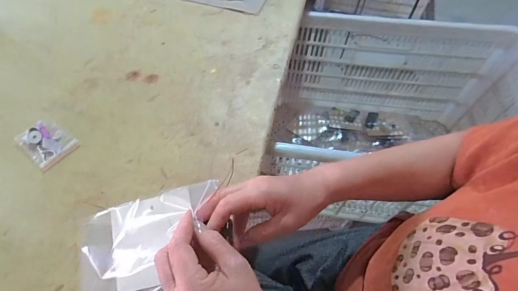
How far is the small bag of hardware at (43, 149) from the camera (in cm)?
41.9
